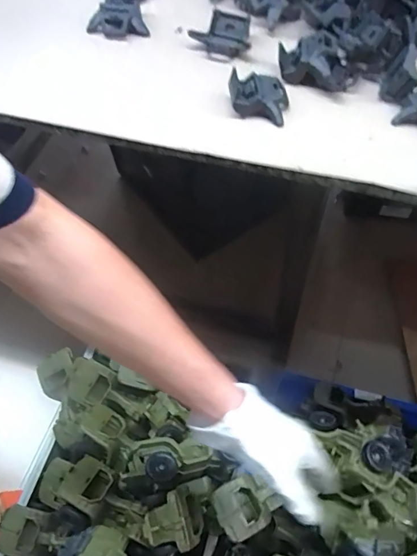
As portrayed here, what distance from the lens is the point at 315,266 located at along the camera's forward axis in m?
1.163

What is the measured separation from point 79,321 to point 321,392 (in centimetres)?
61.2

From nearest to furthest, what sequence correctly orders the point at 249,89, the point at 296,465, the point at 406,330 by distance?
the point at 296,465 < the point at 249,89 < the point at 406,330

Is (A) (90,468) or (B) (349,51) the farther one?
(A) (90,468)

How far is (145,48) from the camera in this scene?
1.799 ft

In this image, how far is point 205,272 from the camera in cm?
93.4

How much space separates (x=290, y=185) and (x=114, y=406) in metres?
0.463

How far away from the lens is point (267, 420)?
384 millimetres

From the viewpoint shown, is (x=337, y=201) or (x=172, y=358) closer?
(x=172, y=358)

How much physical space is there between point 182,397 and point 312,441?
5.44 inches

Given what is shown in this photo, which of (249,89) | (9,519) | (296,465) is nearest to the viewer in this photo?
(296,465)

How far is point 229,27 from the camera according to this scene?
1.659 feet

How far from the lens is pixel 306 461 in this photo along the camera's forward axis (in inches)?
15.62

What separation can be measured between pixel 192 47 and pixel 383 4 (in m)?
0.198

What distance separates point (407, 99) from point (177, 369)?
0.326 m

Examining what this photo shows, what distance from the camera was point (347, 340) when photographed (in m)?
1.081

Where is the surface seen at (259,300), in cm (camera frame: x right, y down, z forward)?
(10.5, 5.0, 89.6)

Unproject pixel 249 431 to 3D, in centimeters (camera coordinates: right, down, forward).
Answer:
(3.6, 13.3, 37.0)

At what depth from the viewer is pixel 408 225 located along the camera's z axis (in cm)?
118.4

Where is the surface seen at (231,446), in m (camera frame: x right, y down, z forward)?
(0.020, 0.145, 0.368)

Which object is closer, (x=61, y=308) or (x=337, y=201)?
(x=61, y=308)

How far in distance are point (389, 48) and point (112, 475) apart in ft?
2.115

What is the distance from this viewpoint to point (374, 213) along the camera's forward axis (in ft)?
3.987
